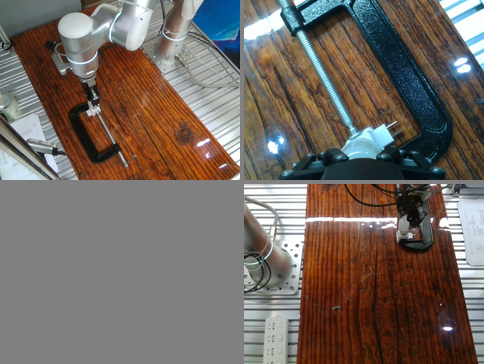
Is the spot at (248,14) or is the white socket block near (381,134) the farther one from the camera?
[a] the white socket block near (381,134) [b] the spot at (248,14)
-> b
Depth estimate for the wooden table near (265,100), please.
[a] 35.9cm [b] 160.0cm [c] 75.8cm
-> a
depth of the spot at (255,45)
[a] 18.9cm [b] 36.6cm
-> b
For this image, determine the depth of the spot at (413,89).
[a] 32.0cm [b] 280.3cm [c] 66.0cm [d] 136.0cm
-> a
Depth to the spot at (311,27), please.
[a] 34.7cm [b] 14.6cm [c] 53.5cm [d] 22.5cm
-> a
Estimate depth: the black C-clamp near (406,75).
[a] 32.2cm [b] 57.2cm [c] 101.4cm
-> a
